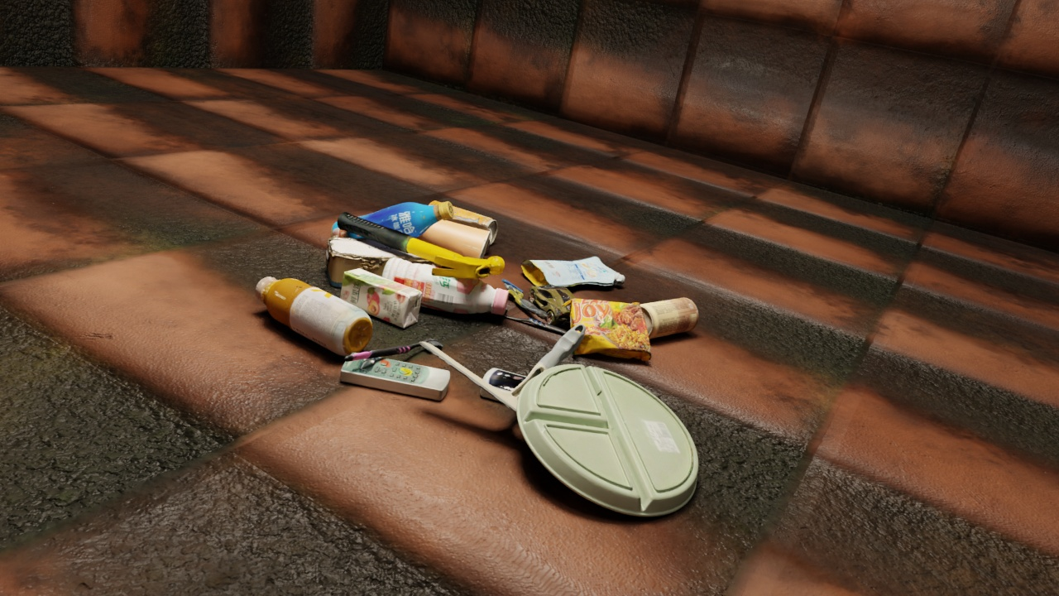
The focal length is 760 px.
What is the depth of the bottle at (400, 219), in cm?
132.0
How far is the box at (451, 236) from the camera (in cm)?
145.1
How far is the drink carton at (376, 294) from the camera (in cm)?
114.8
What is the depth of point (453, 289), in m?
1.165
